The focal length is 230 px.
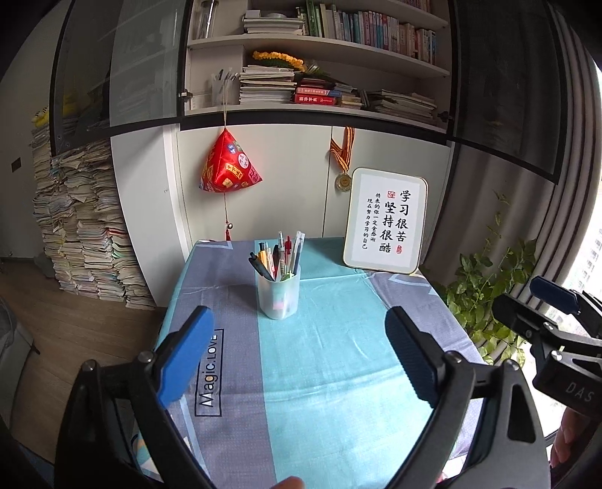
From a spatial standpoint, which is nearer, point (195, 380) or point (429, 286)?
point (195, 380)

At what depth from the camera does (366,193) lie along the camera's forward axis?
52.7cm

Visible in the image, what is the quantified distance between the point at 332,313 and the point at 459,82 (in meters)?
1.000

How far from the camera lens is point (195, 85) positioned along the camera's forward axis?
617 mm

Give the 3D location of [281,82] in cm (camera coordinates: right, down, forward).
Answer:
(-7.0, -55.2, 63.9)

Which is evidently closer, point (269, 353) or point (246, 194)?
point (269, 353)

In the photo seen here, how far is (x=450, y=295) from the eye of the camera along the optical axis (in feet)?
1.955

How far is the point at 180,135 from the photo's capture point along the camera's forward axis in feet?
2.070

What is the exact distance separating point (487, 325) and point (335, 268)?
0.615 meters

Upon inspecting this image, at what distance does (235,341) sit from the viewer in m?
0.354

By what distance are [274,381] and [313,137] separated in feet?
2.279

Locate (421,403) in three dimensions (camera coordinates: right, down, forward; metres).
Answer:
(0.181, 0.240, 0.256)

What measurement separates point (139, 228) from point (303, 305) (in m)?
0.707

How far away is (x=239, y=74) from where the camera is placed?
0.612 metres

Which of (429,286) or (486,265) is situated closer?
(429,286)

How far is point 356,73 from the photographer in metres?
0.826

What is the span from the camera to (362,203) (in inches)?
20.90

